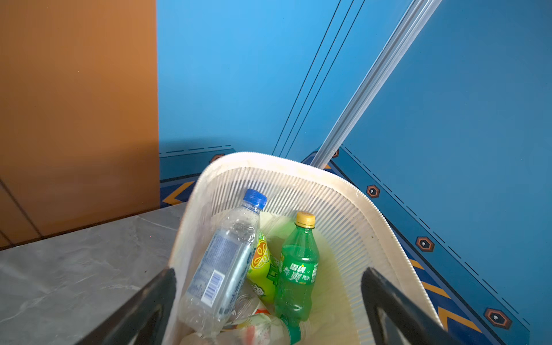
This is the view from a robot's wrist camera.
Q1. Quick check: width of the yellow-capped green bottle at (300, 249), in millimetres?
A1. 56 millimetres.

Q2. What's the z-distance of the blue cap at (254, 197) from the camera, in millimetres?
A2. 267 millimetres.

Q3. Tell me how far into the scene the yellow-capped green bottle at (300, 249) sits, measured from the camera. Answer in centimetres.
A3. 29.4 centimetres.

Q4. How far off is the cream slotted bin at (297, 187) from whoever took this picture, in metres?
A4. 0.292 metres.

